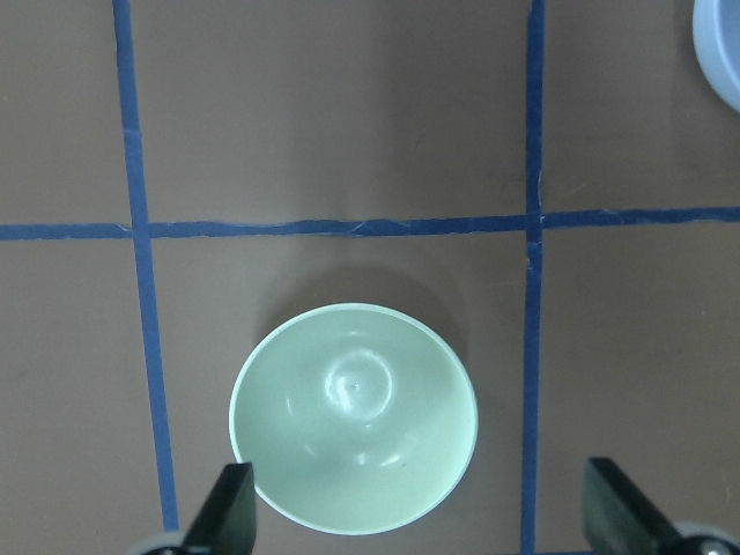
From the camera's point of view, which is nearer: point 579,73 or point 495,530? point 579,73
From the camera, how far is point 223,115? 28.8 centimetres
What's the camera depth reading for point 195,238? 29.7 centimetres
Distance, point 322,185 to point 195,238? 7.6 centimetres
